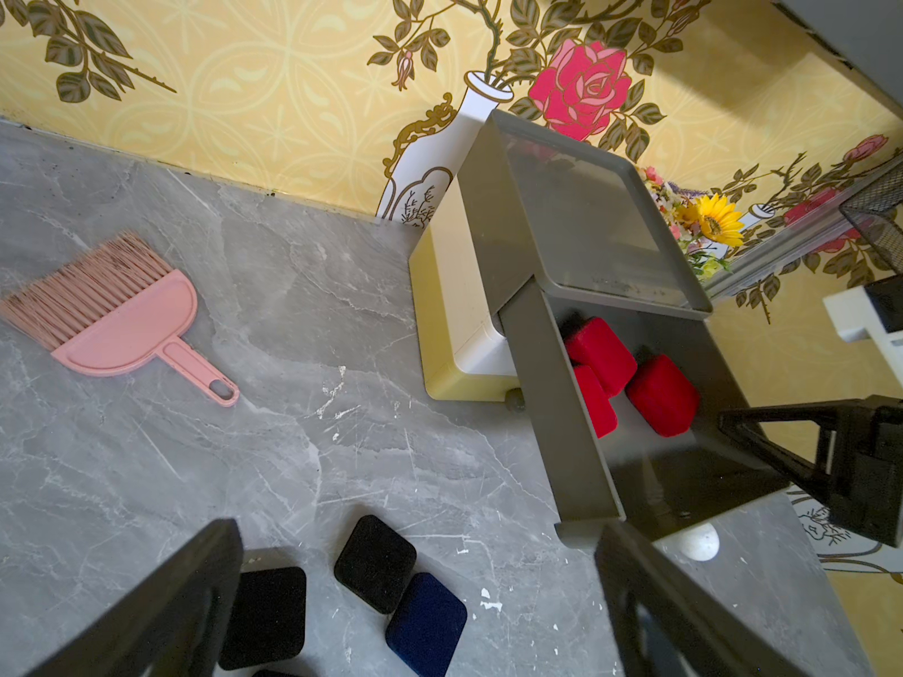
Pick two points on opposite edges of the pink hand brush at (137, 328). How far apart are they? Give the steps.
Real span ≈ 19.2 cm
Opposite edges: (60, 269), (234, 403)
Span in pixels = √((234 - 60)² + (403 - 269)²) = 220 px
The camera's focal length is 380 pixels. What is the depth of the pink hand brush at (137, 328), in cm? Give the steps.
Depth = focal length · real span / span in pixels = 380 · 19.2 / 220 = 33.2 cm
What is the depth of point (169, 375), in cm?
34.4
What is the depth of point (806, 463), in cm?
26.9
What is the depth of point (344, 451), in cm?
37.3
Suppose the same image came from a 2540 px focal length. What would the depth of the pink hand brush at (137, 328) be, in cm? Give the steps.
Depth = focal length · real span / span in pixels = 2540 · 19.2 / 220 = 221.7 cm
